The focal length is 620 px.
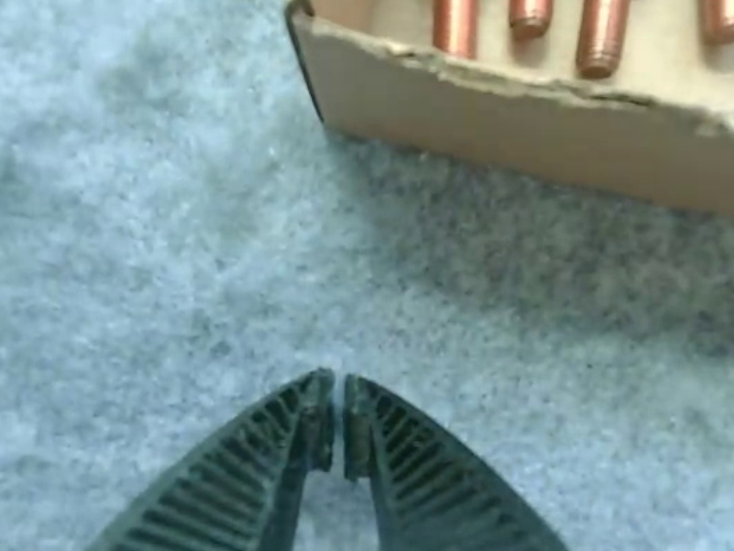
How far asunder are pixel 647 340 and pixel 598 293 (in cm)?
1.4

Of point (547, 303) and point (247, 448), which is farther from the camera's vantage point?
point (547, 303)

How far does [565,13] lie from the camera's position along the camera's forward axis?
0.146m

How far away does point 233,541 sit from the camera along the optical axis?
0.278ft

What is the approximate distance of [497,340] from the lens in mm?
137

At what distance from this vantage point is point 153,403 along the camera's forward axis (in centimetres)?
13.8

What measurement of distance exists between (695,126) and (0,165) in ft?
0.471

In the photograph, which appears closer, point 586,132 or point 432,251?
point 586,132

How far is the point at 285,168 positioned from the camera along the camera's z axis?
0.472 feet

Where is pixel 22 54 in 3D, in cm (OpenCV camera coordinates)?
(-8.1, -5.2, 14.9)

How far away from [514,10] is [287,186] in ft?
0.210

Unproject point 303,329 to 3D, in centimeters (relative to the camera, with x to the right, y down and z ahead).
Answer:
(-1.4, 1.2, 13.9)

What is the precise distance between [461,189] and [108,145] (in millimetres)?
82

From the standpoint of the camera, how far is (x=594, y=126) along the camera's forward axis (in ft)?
0.337

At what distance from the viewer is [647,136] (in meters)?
0.103

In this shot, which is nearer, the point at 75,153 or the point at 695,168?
the point at 695,168

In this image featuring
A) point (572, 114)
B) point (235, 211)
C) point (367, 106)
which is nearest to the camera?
point (572, 114)

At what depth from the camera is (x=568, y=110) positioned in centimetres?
9.8

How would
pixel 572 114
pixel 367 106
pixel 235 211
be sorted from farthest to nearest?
pixel 235 211 > pixel 367 106 > pixel 572 114

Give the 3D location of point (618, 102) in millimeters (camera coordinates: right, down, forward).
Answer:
(38, -26, 93)

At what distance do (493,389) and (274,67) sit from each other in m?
0.089

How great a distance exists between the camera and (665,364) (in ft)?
0.445

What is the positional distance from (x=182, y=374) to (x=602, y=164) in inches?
3.87
